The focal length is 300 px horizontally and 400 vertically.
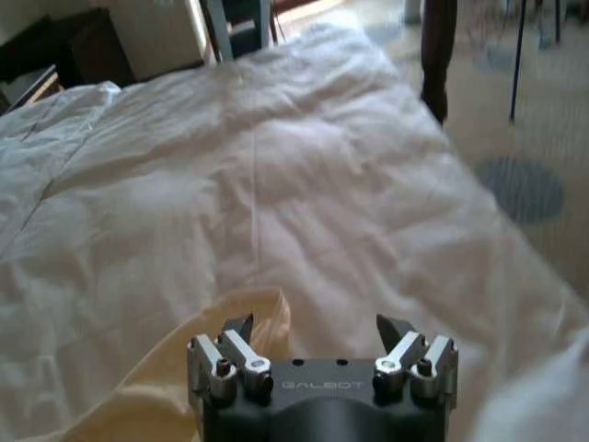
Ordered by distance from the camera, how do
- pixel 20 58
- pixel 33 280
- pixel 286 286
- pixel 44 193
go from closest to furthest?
1. pixel 286 286
2. pixel 33 280
3. pixel 44 193
4. pixel 20 58

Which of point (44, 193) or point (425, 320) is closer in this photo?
point (425, 320)

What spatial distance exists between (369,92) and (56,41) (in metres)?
2.350

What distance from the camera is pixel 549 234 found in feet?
3.807

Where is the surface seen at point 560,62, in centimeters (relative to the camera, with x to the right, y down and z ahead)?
(163.6, -76.9, 185.6)

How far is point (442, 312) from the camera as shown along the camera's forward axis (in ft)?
1.325

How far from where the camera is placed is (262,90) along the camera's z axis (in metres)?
0.950

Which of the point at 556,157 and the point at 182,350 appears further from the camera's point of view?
the point at 556,157

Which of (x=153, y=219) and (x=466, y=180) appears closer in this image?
(x=466, y=180)

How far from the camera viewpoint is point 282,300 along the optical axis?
1.471 feet

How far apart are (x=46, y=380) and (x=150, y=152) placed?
1.676 ft

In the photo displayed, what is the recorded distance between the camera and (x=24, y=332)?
1.727 feet

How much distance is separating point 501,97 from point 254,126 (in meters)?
1.651

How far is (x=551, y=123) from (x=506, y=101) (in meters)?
0.252

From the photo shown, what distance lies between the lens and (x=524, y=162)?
1410 mm

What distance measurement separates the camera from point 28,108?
1.123m

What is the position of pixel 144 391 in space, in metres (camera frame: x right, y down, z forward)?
(-0.210, 0.170, 0.408)

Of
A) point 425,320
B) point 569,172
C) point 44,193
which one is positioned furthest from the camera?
point 569,172

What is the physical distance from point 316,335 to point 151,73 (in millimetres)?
3071

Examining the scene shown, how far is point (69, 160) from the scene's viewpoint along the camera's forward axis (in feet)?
2.993

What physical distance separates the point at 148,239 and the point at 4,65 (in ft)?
7.215

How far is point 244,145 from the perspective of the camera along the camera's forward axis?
0.760 meters

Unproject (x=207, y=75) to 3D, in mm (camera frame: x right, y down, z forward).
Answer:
(-351, -439, 1156)
